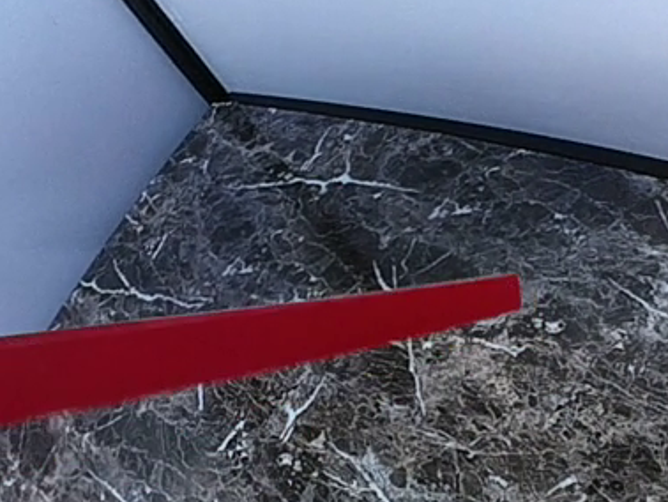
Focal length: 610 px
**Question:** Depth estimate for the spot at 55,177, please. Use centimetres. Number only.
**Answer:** 82.6

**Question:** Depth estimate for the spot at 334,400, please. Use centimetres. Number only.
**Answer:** 52.3

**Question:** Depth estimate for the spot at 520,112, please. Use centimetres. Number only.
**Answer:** 58.4

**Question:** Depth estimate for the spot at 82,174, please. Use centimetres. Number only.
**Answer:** 85.6

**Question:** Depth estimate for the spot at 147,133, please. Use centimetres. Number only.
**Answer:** 92.3

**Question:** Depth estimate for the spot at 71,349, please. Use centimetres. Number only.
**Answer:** 14.2

